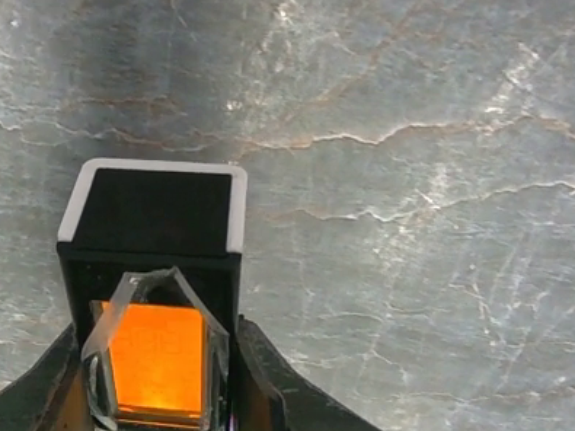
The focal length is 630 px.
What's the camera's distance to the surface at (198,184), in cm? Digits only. 11.9
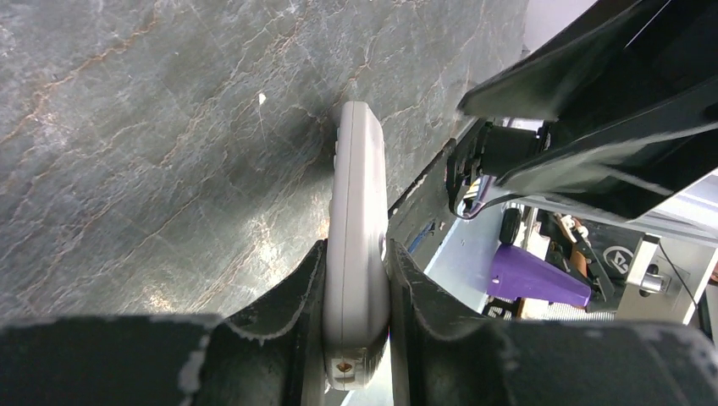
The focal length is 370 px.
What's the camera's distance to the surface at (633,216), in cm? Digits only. 17.9
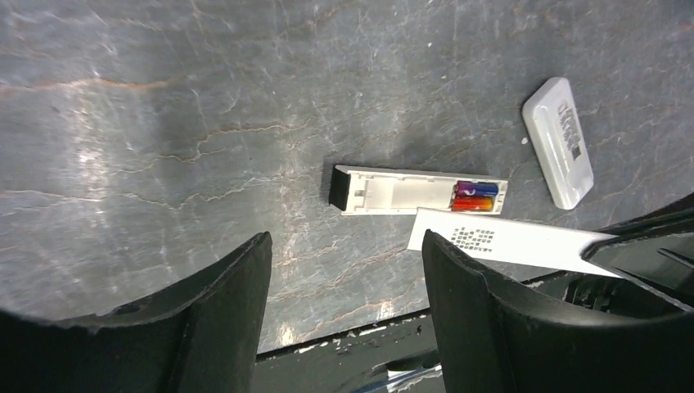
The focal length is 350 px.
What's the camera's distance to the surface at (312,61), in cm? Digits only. 21.2
